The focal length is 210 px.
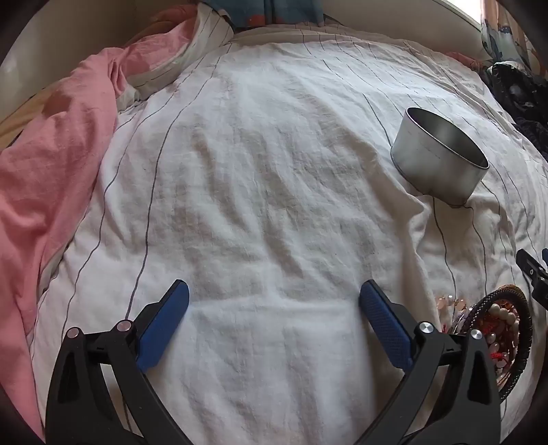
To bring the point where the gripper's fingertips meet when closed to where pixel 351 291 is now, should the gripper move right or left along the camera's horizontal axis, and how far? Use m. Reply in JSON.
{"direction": "right", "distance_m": 0.042}

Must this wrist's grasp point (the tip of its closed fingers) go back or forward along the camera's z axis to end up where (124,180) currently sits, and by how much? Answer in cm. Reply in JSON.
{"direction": "forward", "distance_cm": 2.3}

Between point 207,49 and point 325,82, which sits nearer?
point 325,82

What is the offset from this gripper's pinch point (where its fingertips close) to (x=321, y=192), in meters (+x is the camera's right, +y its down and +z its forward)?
(0.032, -0.055, 0.007)

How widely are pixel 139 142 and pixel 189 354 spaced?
0.20m

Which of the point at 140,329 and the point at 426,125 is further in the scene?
the point at 426,125

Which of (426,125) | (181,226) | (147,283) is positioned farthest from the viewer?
(426,125)

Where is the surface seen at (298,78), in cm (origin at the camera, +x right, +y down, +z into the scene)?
(3.7, -21.0, 25.3)

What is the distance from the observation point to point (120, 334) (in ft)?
0.18

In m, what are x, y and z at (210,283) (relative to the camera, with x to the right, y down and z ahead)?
(-0.035, 0.034, 0.112)

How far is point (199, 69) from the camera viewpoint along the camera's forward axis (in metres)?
0.36

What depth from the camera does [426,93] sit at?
28.2 cm

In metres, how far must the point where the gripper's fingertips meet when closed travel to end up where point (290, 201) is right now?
0.05

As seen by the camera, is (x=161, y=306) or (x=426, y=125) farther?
(x=426, y=125)

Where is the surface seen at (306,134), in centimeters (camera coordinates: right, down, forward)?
(2.8, -7.5, 16.5)

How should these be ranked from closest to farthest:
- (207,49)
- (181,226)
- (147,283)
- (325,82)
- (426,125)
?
(147,283) → (181,226) → (426,125) → (325,82) → (207,49)

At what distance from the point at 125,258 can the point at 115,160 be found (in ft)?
0.38

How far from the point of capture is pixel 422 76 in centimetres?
37.7

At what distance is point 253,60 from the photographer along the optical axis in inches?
14.72

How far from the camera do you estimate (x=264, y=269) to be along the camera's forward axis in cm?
11.3

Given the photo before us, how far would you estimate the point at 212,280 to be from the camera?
11.3 cm

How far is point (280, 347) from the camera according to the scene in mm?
86

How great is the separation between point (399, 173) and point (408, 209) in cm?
5.4

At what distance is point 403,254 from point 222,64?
1.602ft

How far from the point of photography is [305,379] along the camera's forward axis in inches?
2.94

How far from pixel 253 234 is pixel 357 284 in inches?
2.61
